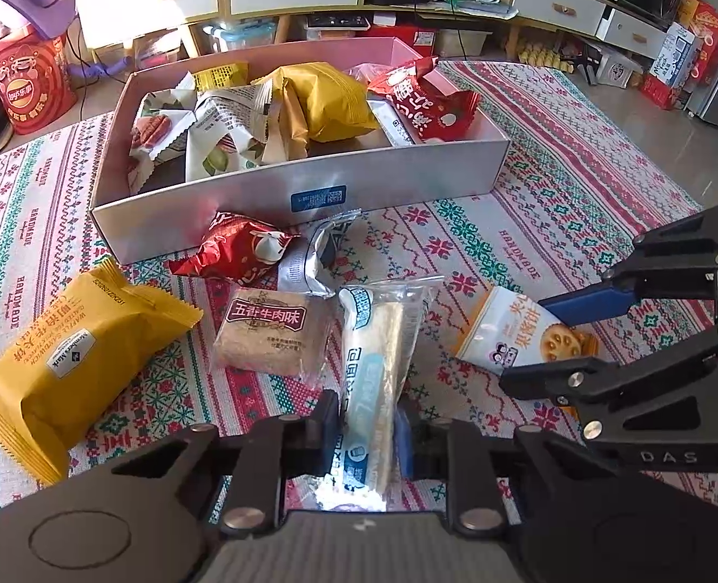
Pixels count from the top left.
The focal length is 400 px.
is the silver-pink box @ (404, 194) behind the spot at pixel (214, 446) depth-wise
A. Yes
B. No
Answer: A. Yes
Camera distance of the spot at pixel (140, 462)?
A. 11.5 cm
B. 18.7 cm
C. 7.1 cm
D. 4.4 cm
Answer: C. 7.1 cm
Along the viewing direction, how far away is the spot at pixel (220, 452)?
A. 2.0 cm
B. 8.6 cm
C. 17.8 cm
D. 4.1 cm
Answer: B. 8.6 cm
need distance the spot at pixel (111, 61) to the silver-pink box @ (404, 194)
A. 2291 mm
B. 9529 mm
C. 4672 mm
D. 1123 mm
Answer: D. 1123 mm
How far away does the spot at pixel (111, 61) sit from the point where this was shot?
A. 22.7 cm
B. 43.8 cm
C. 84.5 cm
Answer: C. 84.5 cm
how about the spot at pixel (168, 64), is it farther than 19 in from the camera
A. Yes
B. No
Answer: B. No
